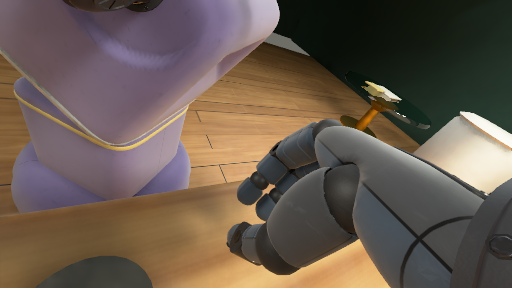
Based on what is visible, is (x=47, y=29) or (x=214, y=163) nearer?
(x=47, y=29)

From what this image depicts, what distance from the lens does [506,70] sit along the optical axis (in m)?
2.374

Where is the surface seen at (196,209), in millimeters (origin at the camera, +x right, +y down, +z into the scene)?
(-49, 54, 172)

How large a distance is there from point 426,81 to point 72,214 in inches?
154.12

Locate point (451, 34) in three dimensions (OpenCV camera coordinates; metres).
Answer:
(2.554, -1.430, 2.743)

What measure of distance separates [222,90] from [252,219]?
1.833 metres

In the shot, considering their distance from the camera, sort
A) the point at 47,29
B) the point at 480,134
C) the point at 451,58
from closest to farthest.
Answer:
the point at 47,29 < the point at 480,134 < the point at 451,58

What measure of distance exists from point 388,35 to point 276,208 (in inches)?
168.13

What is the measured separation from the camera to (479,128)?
1.759 meters

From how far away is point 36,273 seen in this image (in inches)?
4.36

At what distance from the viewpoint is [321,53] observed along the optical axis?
173.69 inches

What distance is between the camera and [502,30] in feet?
7.838

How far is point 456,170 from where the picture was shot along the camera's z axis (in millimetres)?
1884

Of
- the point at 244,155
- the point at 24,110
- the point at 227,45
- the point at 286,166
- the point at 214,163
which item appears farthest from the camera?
the point at 244,155

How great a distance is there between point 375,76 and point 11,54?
4114 mm

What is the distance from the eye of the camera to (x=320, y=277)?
17.2 cm

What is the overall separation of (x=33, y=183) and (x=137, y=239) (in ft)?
2.466

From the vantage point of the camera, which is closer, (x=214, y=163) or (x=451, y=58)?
(x=214, y=163)

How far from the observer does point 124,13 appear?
0.966 feet

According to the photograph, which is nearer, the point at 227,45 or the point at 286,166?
the point at 286,166

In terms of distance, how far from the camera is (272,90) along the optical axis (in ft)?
7.773

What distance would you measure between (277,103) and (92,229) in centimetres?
211.6

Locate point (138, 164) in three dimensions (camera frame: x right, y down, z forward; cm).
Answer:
(-35.0, 6.1, 62.5)
